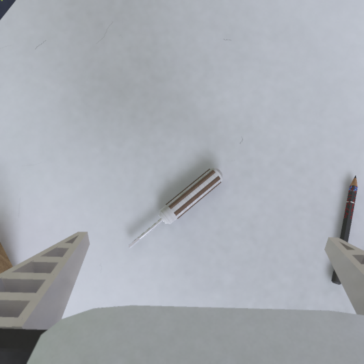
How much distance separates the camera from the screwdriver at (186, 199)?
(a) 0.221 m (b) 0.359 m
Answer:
(a) 0.221 m
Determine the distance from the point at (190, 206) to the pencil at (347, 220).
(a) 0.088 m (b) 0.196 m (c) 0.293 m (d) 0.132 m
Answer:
(d) 0.132 m
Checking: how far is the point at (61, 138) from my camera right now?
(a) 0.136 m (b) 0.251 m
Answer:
(b) 0.251 m
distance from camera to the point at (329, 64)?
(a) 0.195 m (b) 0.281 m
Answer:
(b) 0.281 m
